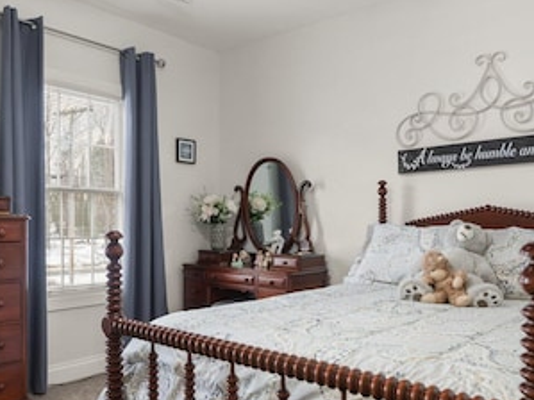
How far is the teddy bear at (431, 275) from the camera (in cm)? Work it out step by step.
Edge pixels: (400, 284), (469, 284)
Physical span ≈ 33.1 cm
Apparent span = 469 - 400 = 69 px
Focal length ≈ 530 px
Distance = focal length * physical span / apparent span = 530 * 33.1 / 69 = 254.2 cm
